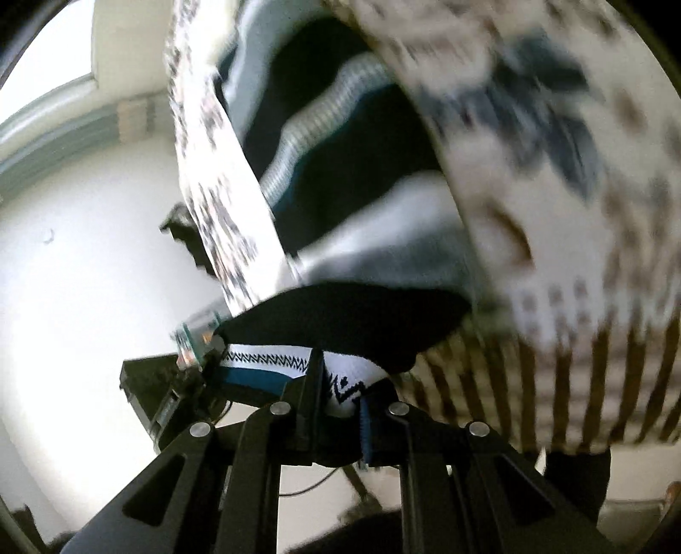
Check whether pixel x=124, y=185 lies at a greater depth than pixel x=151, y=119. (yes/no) yes
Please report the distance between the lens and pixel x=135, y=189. 1.49 metres
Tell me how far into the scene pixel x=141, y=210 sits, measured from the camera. 1.50 metres
